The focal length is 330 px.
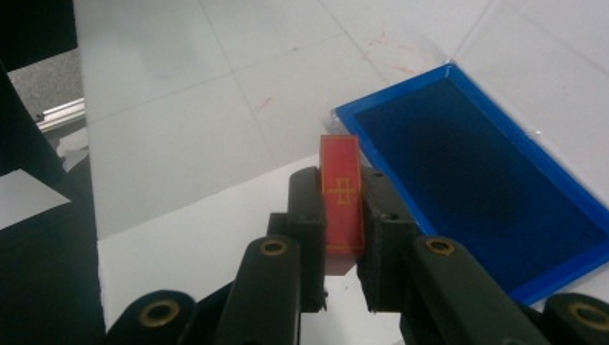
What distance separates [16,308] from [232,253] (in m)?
0.119

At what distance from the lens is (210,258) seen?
6.82 inches

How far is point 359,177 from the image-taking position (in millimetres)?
93

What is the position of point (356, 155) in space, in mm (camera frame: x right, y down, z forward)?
(15, -5, 97)

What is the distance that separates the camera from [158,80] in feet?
0.805

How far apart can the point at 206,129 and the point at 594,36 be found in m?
0.278

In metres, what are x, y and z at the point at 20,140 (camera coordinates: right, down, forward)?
(-0.300, -0.034, 0.351)

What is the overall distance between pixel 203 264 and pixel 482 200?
143 millimetres

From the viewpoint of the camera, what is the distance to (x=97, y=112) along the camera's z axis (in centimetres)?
23.3

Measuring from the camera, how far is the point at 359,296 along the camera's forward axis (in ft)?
0.517

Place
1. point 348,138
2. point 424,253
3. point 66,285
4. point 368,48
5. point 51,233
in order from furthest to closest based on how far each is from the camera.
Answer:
point 368,48
point 51,233
point 66,285
point 348,138
point 424,253

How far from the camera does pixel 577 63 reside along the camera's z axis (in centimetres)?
22.3

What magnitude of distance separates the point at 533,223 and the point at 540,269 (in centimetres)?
2.2

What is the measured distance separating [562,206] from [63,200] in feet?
1.077

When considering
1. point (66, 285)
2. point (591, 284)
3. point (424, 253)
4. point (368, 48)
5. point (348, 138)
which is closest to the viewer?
point (424, 253)

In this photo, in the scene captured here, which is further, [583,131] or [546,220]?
[583,131]

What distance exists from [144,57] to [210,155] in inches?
4.55

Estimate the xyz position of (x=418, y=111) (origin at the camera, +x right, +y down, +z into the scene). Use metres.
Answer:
(0.066, -0.035, 0.193)

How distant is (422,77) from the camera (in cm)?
20.5

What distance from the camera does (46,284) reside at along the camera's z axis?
18.3 cm

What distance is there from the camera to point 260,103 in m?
0.226

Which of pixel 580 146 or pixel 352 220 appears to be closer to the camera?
pixel 352 220

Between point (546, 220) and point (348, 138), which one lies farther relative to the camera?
point (546, 220)
